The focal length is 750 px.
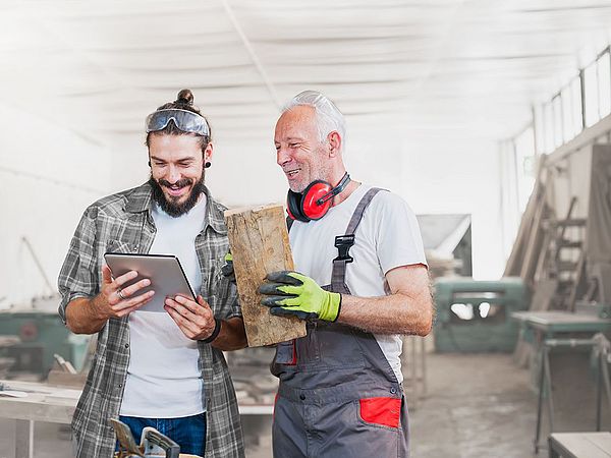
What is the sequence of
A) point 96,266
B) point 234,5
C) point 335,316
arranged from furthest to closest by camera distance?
point 234,5 → point 96,266 → point 335,316

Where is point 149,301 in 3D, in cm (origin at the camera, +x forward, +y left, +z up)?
(174, 36, -17)

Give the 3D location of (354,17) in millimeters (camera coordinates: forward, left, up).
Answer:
(4016, -264, 1128)

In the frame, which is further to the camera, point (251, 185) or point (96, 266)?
point (251, 185)

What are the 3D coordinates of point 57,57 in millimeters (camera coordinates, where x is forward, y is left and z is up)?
(4340, 1430, 990)

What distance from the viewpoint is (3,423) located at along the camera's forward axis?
328 centimetres

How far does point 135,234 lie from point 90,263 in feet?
0.43

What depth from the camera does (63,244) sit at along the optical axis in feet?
14.5

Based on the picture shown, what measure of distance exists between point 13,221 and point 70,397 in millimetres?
1877

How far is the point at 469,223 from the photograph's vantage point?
423 cm

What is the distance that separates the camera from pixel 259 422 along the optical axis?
4.04 m

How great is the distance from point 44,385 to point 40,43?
1946 millimetres

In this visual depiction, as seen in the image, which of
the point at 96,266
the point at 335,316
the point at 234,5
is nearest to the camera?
the point at 335,316

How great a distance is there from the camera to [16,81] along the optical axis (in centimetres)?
446

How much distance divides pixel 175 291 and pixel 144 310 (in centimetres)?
15

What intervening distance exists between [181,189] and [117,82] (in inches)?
109

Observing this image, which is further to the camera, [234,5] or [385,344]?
[234,5]

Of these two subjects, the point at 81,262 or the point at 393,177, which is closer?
the point at 81,262

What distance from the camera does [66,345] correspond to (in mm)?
4582

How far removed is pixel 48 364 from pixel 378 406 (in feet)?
11.1

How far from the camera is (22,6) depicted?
158 inches

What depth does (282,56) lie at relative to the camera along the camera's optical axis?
13.9ft

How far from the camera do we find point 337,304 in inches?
61.6
